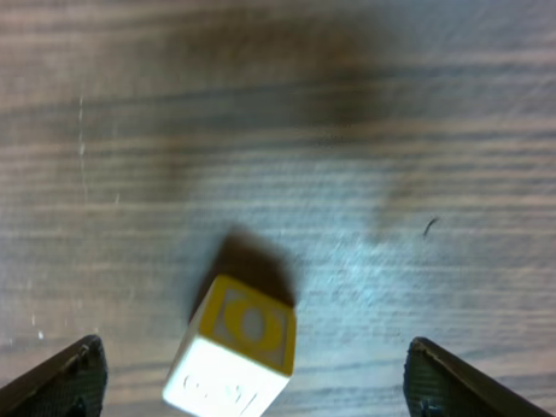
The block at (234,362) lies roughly 14 mm from the fingertips.
